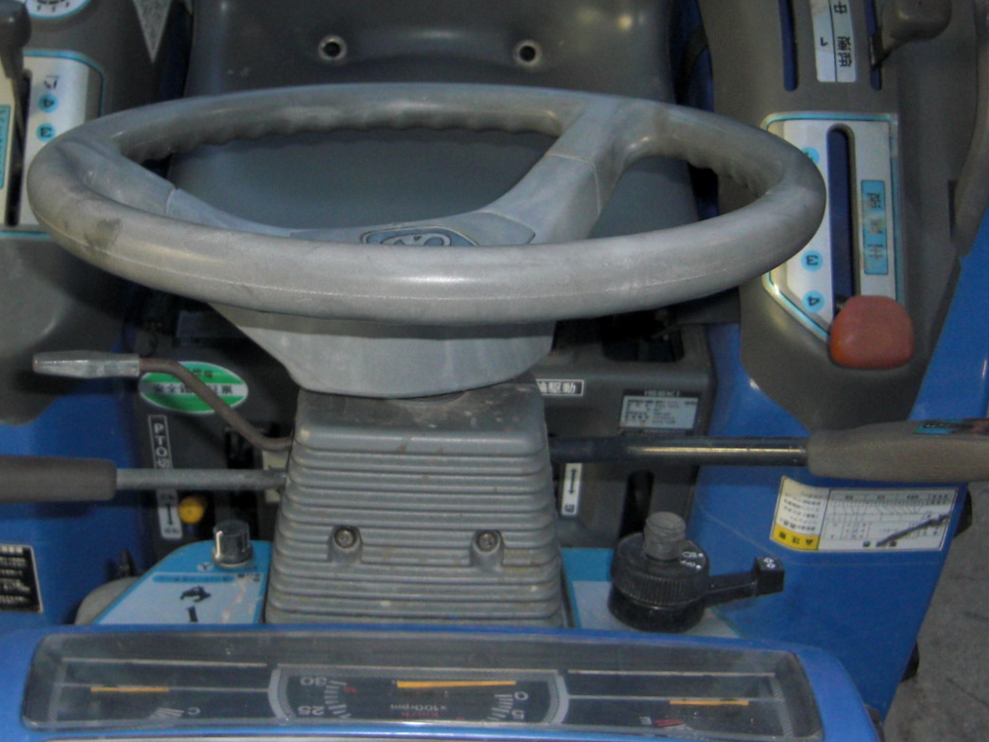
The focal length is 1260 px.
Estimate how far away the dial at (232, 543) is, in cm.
72.0
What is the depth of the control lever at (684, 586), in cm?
70.0
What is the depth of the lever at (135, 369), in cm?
68.0
